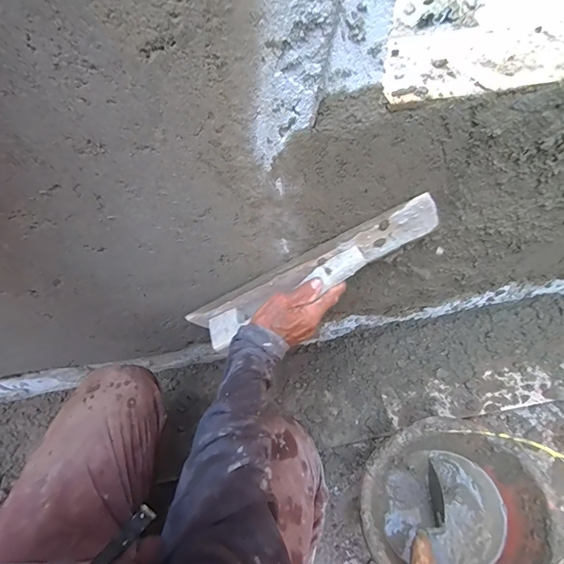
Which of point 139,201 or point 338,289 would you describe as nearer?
point 139,201

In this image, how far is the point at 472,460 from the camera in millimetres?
693

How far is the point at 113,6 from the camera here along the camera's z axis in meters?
0.264

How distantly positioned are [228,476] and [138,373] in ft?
0.828

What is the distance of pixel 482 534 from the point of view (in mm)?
654

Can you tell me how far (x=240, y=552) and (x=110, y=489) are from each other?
230 mm

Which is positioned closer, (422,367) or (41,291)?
(41,291)

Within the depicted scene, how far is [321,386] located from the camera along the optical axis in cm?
85.4

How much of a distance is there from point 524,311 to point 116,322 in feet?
3.033

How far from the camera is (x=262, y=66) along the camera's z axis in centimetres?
31.8

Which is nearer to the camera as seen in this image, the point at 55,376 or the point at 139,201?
the point at 139,201

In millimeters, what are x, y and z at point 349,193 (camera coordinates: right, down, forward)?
(85, -111, 472)

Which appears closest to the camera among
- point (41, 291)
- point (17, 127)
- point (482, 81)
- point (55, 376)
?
point (17, 127)

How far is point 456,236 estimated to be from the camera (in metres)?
0.597

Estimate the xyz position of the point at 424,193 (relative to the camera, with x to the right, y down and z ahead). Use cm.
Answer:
(18.9, -11.7, 49.4)

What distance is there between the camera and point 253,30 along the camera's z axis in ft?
0.965

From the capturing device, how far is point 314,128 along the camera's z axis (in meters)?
0.384

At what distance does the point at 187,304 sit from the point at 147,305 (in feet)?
0.207

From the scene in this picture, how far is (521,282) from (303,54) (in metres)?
0.780

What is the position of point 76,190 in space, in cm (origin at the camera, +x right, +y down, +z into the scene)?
(-21.5, -9.5, 39.1)

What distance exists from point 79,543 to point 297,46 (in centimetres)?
59.6

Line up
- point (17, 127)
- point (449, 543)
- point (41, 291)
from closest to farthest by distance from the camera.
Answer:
point (17, 127), point (41, 291), point (449, 543)

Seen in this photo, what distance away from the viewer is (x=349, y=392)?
840mm
